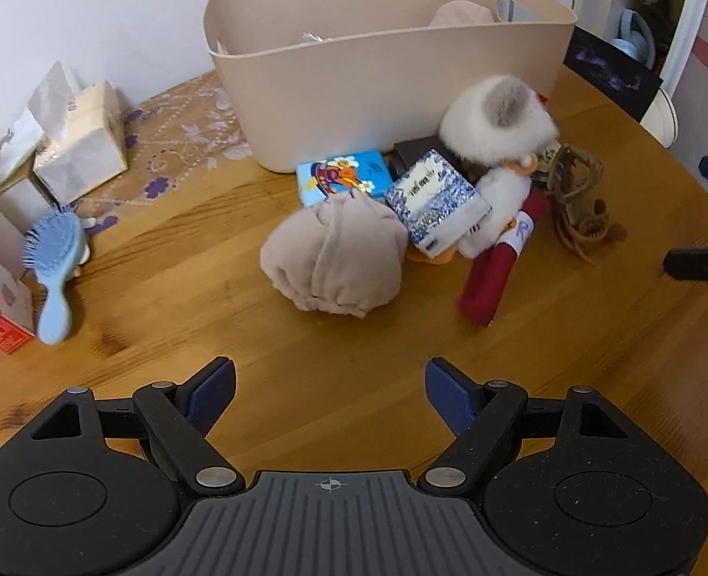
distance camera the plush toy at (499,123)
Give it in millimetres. Its depth is about 208 millimetres.
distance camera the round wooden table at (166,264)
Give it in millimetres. Its depth is about 269 millimetres.
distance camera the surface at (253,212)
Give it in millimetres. Its depth is about 286 millimetres.
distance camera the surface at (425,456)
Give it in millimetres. Its depth is about 198 millimetres.
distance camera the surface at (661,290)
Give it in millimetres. Its depth is about 232 millimetres.
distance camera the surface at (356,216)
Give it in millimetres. Its depth is about 197 millimetres.
